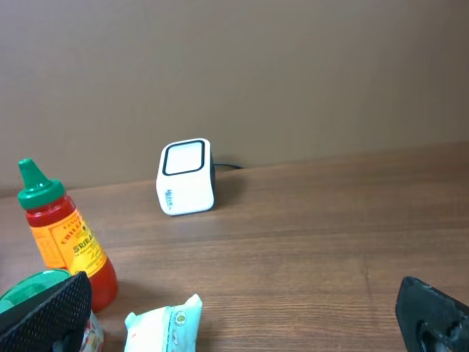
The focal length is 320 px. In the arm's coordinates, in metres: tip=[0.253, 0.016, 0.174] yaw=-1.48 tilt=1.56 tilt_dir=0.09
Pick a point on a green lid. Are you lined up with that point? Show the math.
Green lid: pixel (44, 190)
Going straight down, the gripper lands: below the image
Offset right in the image ≈ -0.203 m
Offset up in the image ≈ 0.196 m
Image right, in the arm's axes = (cos(yaw), sin(yaw)) = (cos(-1.48), sin(-1.48)) = (0.091, -0.996)
Image up, in the arm's axes = (-sin(yaw), cos(yaw)) = (0.996, 0.091)
Move = offset right · image right + offset up · image up = -0.203 · (0.091, -0.996) + 0.196 · (0.996, 0.091) = (0.177, 0.220) m
New position = tip + move = (0.253, 0.016) + (0.177, 0.220) = (0.430, 0.236) m
Distance to move = √(0.177² + 0.220²) = 0.282 m
Lined up (within 0.02 m)? 0.282 ≥ 0.02, so no
